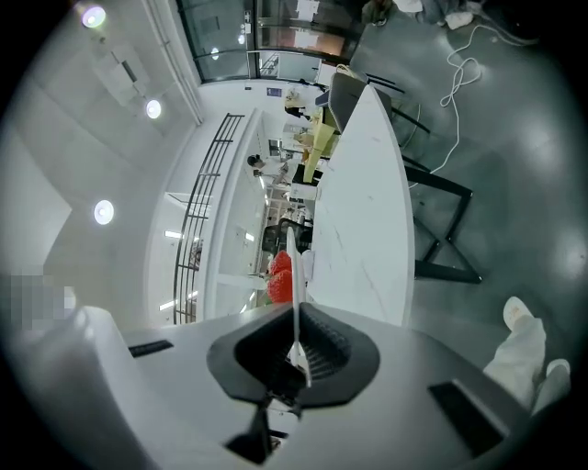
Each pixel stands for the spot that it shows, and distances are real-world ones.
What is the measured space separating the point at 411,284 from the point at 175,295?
15.933 feet

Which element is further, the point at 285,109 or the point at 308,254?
the point at 285,109

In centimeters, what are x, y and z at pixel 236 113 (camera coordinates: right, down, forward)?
(-217.6, -440.0, 376.0)

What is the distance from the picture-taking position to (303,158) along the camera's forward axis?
6.562 ft

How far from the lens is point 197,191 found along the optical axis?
3.51 metres

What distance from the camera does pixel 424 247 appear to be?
2.442 feet

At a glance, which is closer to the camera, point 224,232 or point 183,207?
point 224,232

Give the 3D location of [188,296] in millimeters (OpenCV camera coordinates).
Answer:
(-3055, 1688, 3138)

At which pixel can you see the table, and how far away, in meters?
[357, 212], 0.350 meters

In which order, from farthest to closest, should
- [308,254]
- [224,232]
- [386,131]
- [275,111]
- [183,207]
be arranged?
[183,207] → [275,111] → [224,232] → [308,254] → [386,131]

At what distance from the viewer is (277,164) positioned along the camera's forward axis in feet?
7.62

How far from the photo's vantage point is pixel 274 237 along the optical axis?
1503mm

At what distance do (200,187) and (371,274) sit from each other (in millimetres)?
4643

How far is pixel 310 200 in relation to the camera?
1.45 metres

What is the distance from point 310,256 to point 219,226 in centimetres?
324.9

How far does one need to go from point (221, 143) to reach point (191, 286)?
14.655 feet

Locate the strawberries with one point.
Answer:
[280,274]

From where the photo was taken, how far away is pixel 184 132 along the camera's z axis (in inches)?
134.91

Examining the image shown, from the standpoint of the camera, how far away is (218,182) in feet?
10.88
